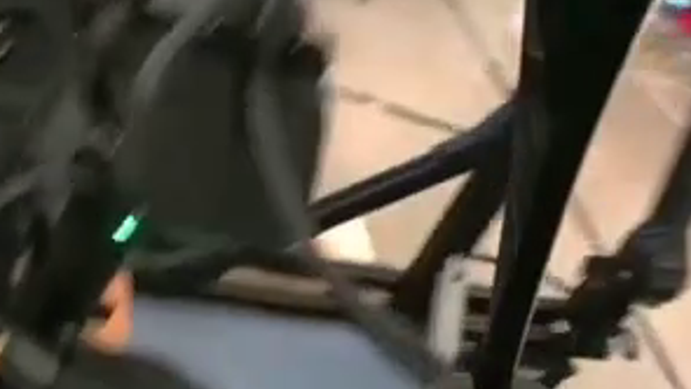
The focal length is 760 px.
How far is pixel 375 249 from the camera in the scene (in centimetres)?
78.3

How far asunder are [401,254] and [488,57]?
2876 millimetres

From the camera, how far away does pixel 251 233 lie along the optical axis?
9.23 inches

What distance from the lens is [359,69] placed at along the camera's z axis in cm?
288.8

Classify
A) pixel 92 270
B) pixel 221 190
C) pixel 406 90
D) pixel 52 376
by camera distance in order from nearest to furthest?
pixel 221 190 → pixel 52 376 → pixel 92 270 → pixel 406 90

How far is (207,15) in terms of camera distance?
0.721 ft

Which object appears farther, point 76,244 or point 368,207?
point 368,207

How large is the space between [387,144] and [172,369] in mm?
2342

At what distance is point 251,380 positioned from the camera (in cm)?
60.4

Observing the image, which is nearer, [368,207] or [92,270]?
[92,270]

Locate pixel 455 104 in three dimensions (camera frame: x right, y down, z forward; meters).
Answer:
(0.437, -0.348, 3.001)

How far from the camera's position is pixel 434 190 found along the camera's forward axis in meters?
0.72

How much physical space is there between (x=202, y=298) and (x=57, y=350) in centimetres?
40.0

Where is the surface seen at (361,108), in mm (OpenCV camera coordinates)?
(64, -291, 2692)

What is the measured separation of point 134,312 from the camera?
0.61 m

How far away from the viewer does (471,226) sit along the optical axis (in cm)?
66.7

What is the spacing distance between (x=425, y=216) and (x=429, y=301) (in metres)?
0.09
